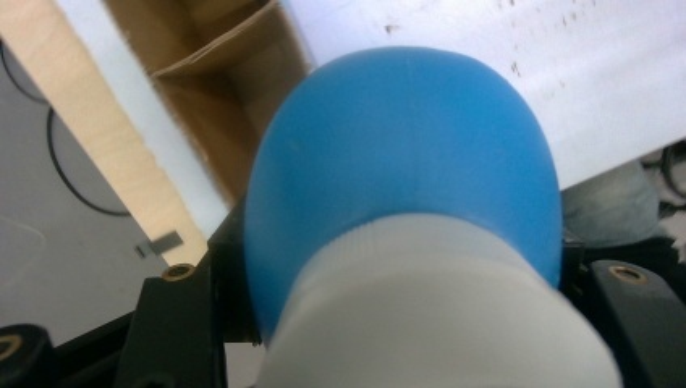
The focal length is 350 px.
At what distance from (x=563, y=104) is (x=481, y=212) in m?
0.400

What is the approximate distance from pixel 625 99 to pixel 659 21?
3.14 inches

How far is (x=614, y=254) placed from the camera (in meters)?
0.532

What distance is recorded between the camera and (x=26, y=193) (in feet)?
3.549

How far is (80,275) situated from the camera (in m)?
1.178

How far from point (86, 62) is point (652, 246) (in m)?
0.800

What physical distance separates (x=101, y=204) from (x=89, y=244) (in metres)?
0.158

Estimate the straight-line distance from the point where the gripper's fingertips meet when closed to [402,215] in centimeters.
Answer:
3.9

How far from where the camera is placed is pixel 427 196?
0.249 feet

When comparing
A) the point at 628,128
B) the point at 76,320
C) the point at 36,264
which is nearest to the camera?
the point at 628,128

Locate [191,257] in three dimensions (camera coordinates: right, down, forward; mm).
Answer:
(-204, 85, 470)

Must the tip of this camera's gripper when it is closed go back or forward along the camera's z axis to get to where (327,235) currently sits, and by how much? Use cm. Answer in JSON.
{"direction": "back", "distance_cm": 3.7}

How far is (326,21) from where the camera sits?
0.367m

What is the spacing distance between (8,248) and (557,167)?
60.85 inches

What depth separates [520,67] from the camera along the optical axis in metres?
0.382

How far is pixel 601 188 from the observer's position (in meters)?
0.517

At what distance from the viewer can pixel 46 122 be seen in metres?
1.014

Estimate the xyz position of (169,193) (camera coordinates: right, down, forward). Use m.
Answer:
(-0.220, -0.001, 0.443)

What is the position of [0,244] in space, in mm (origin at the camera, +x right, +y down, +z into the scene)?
(-1115, 165, 1136)

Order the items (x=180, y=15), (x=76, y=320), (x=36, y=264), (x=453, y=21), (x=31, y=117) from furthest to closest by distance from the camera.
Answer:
(x=76, y=320) → (x=36, y=264) → (x=31, y=117) → (x=453, y=21) → (x=180, y=15)

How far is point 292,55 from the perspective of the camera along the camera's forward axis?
14.73 inches

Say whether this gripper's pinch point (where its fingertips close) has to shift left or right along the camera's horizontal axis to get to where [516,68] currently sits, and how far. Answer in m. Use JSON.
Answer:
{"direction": "right", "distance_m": 0.181}

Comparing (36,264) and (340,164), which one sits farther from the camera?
(36,264)

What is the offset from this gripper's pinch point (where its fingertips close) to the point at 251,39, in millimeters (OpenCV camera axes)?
(-82, -130, 163)

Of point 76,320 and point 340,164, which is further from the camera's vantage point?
point 76,320

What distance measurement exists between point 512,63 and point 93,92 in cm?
47.0

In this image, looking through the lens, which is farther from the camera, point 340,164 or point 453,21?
point 453,21
